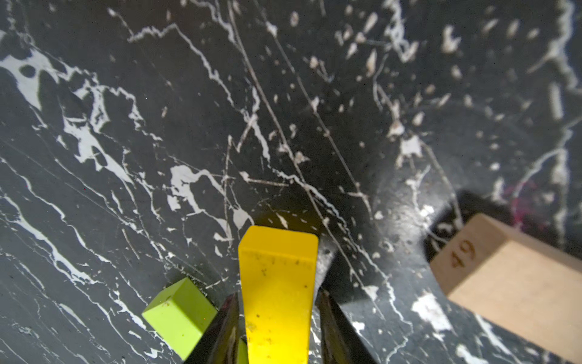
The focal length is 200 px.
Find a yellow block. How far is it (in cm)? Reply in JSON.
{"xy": [277, 254], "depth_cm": 7.3}
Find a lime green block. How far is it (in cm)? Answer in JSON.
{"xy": [180, 312], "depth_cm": 10.3}
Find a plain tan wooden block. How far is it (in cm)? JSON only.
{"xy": [500, 273], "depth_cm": 5.8}
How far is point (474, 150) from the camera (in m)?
0.061
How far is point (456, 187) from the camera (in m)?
0.065
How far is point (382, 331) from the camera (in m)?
0.095
